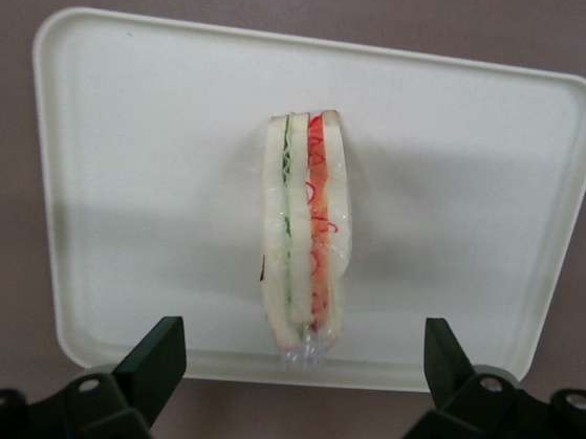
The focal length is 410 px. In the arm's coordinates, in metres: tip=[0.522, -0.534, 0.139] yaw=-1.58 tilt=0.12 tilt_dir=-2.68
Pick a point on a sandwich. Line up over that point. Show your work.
Sandwich: at (306, 229)
Going straight down, the gripper lands at: (309, 250)
Offset right in the image ≈ -0.001 m
Offset up in the image ≈ 0.011 m
Image right, in the arm's axes = (cos(yaw), sin(yaw)) = (cos(-1.58), sin(-1.58)) = (-0.009, -1.000)
Image up, in the arm's axes = (-sin(yaw), cos(yaw)) = (1.000, -0.009)
Move = offset right * image right + offset up * image up = -0.001 * (-0.009, -1.000) + 0.011 * (1.000, -0.009) = (0.011, 0.001) m
Target = tip + move = (0.522, -0.534) + (0.011, 0.001) = (0.533, -0.533) m
Distance to move = sqrt(0.011^2 + 0.001^2) = 0.011 m
Lined up before the move (within 0.02 m)? 0.011 < 0.02, so yes
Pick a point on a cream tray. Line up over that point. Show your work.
Cream tray: at (136, 146)
Going straight down, the gripper lands at: (309, 250)
Offset right in the image ≈ -0.117 m
Offset up in the image ≈ 0.052 m
Image right, in the arm's axes = (cos(yaw), sin(yaw)) = (cos(-1.58), sin(-1.58)) = (-0.009, -1.000)
Image up, in the arm's axes = (-sin(yaw), cos(yaw)) = (1.000, -0.009)
Move = offset right * image right + offset up * image up = -0.117 * (-0.009, -1.000) + 0.052 * (1.000, -0.009) = (0.053, 0.117) m
Target = tip + move = (0.522, -0.534) + (0.053, 0.117) = (0.575, -0.417) m
Distance to move = sqrt(0.053^2 + 0.117^2) = 0.128 m
Lined up before the move (within 0.02 m)? 0.128 >= 0.02, so no
